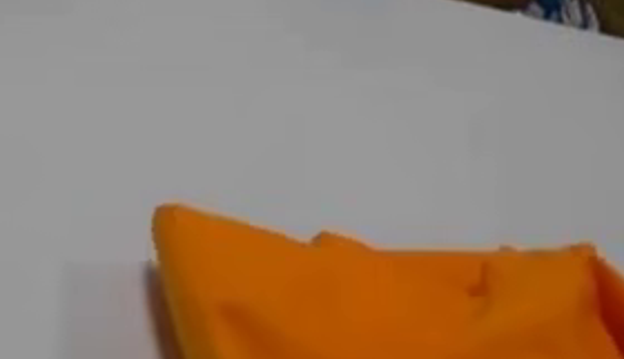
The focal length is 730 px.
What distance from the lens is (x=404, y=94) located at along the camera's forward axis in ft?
1.685

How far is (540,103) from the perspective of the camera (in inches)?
23.35

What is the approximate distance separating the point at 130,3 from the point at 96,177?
7.17 inches

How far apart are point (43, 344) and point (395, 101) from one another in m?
0.316

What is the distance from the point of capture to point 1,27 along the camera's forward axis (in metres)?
0.387

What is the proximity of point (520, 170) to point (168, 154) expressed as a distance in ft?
0.798

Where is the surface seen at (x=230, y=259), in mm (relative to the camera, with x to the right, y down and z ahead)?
(-31, 30, 274)

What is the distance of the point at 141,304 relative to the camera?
277mm

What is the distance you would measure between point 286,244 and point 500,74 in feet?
1.199

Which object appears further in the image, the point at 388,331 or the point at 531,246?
the point at 531,246

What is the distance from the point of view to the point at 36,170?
31.2cm

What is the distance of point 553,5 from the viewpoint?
2.391 metres

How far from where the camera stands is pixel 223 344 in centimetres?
26.0

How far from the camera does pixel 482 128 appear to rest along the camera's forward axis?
0.518 metres

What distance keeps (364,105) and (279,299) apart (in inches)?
9.03

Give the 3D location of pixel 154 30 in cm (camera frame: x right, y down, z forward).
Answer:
(-9.7, -9.1, 45.1)

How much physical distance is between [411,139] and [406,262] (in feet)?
0.476

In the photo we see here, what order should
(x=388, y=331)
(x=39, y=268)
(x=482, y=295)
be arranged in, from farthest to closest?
(x=482, y=295)
(x=388, y=331)
(x=39, y=268)

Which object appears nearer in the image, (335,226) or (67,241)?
(67,241)

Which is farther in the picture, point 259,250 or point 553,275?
point 553,275

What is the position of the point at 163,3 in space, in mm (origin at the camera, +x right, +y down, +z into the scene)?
(-98, -115, 485)

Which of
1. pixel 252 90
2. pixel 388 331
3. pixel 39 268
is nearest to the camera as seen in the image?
pixel 39 268

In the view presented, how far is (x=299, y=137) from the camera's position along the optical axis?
0.419 m
